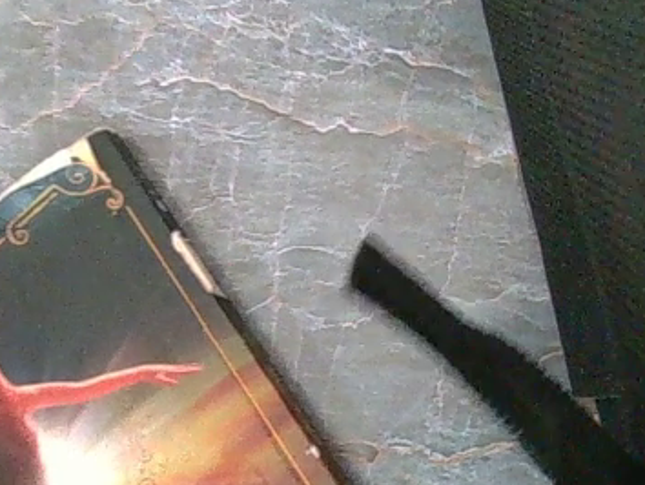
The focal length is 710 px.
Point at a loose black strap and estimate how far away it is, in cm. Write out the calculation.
Pixel: (512, 400)
Edges: (525, 450), (576, 400)
Apparent size = √((576 − 525)² + (450 − 400)²) = 71 px
Physical size ≈ 1.7 cm
Depth = focal length × physical size ÷ apparent size = 710 × 1.7 ÷ 71 = 17.0 cm
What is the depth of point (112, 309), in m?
0.19
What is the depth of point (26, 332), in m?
0.20
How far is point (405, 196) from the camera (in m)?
0.18
